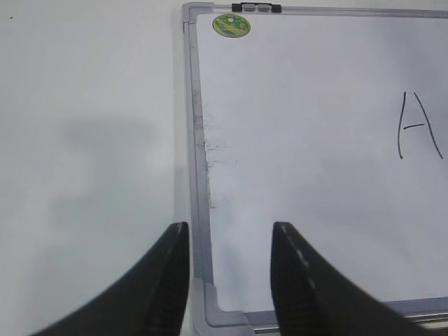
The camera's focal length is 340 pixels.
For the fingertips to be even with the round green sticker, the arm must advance 438 millimeters.
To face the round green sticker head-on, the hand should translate 0 millimeters left and 74 millimeters up.
